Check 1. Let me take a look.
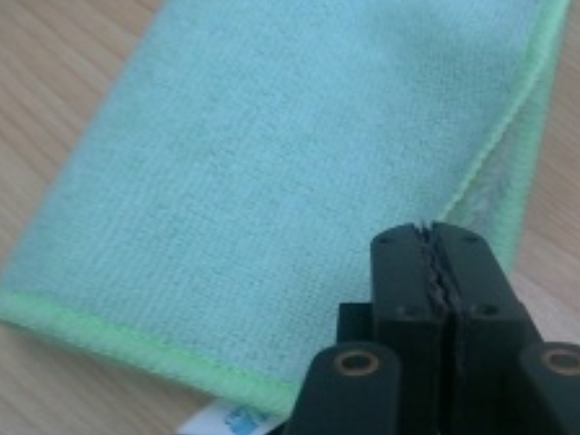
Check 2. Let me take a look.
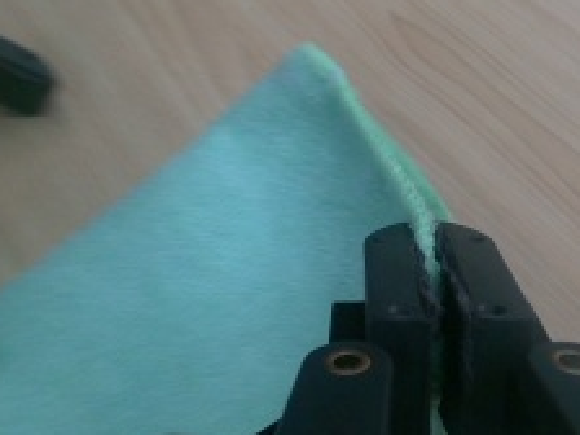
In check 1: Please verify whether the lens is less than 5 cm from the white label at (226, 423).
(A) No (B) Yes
(A) No
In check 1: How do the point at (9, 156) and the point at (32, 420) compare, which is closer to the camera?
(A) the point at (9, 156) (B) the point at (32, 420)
(B) the point at (32, 420)
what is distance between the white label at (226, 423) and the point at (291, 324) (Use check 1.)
2.5 cm
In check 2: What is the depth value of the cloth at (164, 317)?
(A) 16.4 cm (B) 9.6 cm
(A) 16.4 cm
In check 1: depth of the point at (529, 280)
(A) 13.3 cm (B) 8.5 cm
(A) 13.3 cm
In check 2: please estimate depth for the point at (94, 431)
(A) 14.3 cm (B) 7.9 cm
(A) 14.3 cm
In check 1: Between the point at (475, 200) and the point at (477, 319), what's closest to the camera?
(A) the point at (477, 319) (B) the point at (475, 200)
(A) the point at (477, 319)
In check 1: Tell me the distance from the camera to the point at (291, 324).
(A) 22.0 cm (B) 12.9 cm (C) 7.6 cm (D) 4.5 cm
(B) 12.9 cm
